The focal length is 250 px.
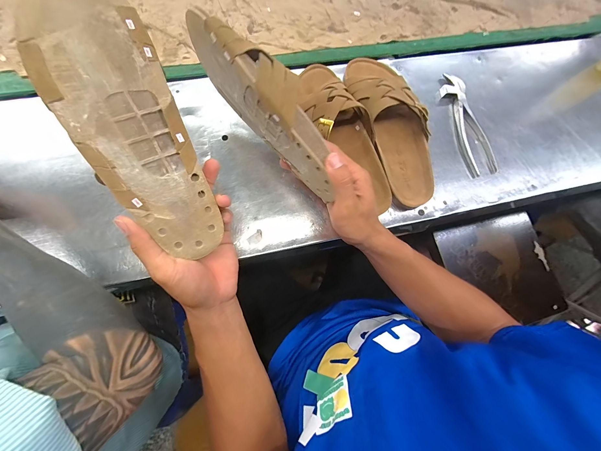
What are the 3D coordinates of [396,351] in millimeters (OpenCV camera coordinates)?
(120, 157, 315)

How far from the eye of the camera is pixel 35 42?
0.677ft

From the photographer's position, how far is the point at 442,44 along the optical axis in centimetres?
49.0

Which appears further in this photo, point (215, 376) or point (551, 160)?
point (551, 160)

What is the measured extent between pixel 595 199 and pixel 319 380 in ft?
2.96

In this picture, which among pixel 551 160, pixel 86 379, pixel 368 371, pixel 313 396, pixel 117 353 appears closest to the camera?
pixel 86 379

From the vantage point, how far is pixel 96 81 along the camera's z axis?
8.76 inches

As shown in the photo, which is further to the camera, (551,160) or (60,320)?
(551,160)

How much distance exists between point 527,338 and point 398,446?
0.709ft

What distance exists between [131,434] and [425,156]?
0.62 metres

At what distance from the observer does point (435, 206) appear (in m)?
0.41

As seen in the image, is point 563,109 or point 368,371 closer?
point 368,371

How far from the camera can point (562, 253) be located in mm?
1243

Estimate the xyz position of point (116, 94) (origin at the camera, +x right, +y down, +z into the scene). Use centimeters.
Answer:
(-16.8, -11.9, 23.0)

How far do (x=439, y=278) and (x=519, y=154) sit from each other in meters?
0.29

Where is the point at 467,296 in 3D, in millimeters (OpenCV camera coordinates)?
(231, 98, 349)

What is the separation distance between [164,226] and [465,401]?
0.32m

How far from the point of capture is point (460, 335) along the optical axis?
1.176 feet

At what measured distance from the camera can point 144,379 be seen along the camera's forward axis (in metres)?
0.26

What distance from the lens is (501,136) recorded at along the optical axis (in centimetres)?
44.5

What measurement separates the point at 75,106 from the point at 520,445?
431mm

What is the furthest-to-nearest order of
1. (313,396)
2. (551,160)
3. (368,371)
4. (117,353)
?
(551,160)
(313,396)
(368,371)
(117,353)

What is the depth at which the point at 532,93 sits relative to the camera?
0.48 metres
